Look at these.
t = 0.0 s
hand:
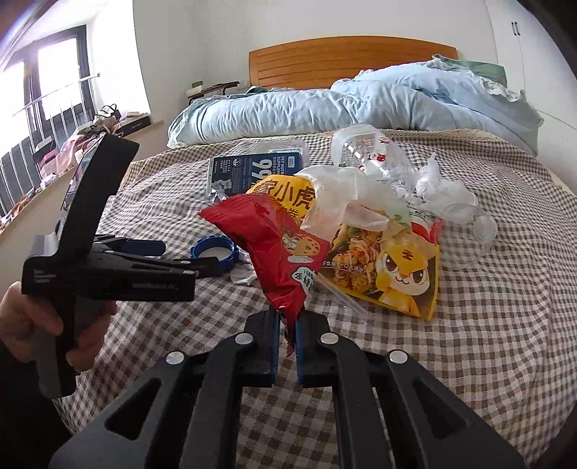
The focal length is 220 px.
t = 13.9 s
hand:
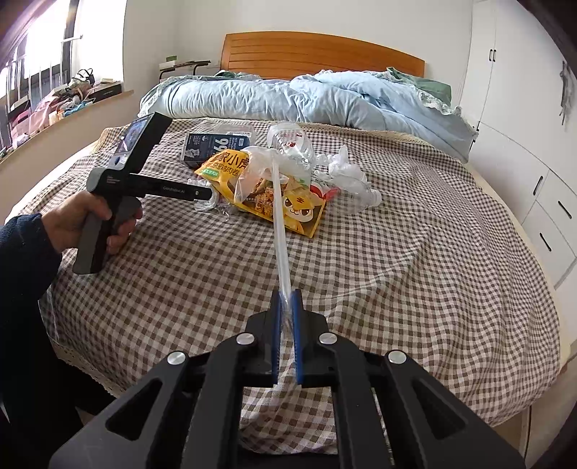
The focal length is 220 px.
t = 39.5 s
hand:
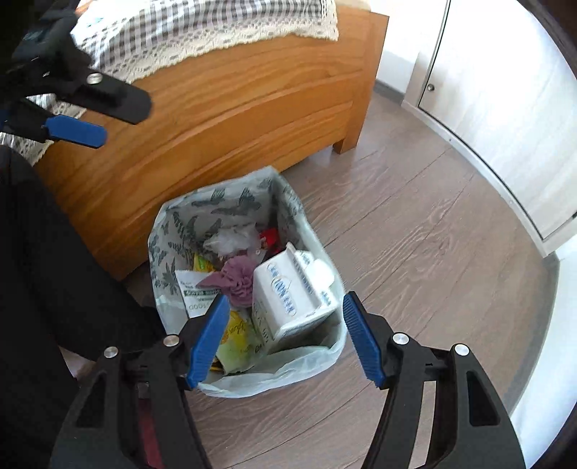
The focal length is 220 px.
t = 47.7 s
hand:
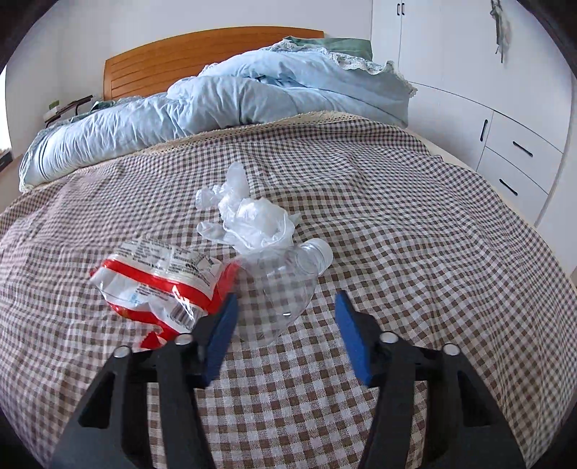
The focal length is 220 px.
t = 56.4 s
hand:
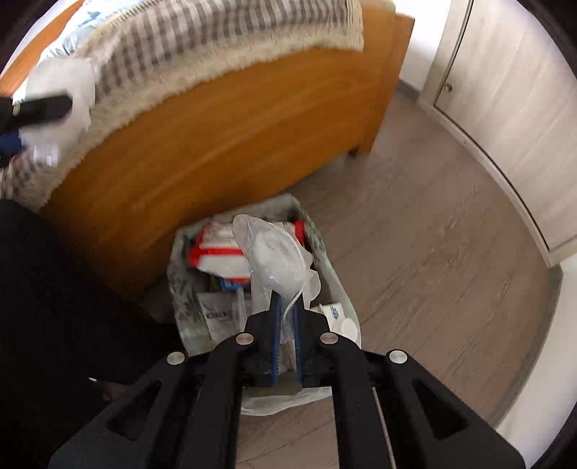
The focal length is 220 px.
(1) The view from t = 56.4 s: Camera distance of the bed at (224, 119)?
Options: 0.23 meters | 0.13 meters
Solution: 0.23 meters
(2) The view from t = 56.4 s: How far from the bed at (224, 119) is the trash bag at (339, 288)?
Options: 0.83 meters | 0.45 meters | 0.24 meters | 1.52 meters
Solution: 0.24 meters
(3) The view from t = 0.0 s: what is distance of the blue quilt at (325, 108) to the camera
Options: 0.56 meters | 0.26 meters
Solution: 0.56 meters
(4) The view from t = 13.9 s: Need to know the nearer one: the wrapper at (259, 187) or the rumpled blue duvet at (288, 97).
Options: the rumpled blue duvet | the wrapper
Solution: the wrapper
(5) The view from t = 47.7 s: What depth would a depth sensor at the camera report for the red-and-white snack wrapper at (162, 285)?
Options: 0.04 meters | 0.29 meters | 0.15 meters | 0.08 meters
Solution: 0.15 meters
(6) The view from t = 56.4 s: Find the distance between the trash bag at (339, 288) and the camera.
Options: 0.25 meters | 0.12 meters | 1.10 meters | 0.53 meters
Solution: 0.25 meters
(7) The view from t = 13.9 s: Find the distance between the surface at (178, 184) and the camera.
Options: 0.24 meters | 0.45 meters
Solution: 0.24 meters
